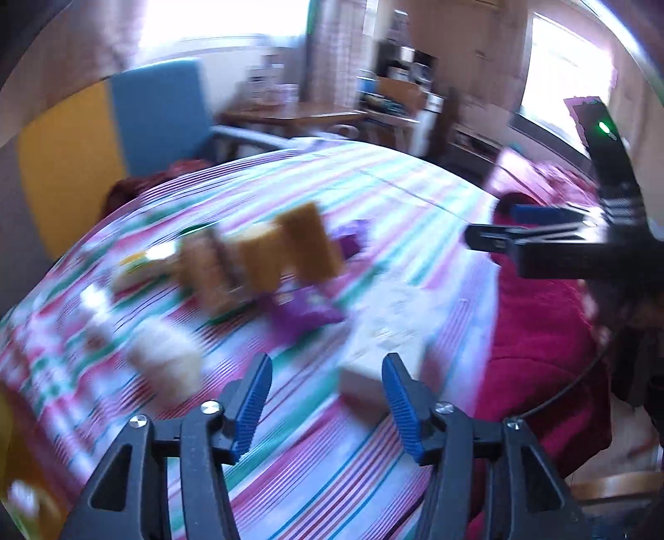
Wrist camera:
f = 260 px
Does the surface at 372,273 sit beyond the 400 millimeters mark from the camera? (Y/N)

N

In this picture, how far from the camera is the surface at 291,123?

~80.3 centimeters

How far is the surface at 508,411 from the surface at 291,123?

~100.9 centimeters

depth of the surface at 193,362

~17.0 centimeters

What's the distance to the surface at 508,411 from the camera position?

~14.7 centimeters

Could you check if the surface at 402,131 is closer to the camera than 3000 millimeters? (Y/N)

Y

